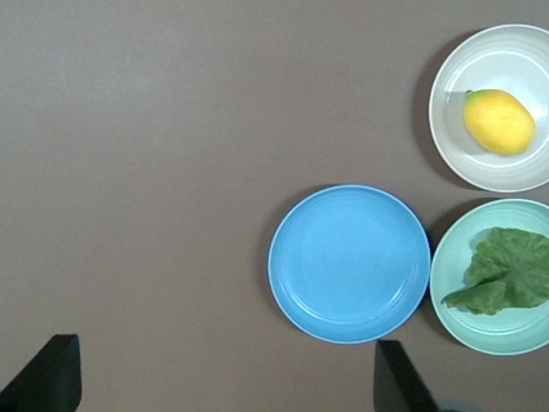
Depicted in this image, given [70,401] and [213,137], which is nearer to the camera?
[70,401]

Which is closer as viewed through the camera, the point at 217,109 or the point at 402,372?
the point at 402,372

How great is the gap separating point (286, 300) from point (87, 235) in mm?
262

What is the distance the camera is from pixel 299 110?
611 millimetres

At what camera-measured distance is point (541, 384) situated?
67.6cm

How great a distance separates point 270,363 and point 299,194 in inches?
8.76

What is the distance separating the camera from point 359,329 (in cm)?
64.7

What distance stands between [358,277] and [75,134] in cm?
39.4

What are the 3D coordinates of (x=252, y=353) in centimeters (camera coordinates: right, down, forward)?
(-2.9, 18.9, 65.5)

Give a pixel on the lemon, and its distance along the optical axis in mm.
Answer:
(499,122), 576 mm

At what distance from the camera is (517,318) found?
65.9cm

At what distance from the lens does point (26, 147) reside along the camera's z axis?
1.985 ft

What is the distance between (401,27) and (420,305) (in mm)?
350

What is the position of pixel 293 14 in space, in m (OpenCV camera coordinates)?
(0.023, -0.231, 0.593)

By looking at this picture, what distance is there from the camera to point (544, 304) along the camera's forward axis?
65.6cm

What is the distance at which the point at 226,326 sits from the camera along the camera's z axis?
2.128 feet

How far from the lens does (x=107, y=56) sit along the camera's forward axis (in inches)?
23.30

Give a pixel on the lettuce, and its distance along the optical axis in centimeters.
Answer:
[509,270], 64.0 centimeters
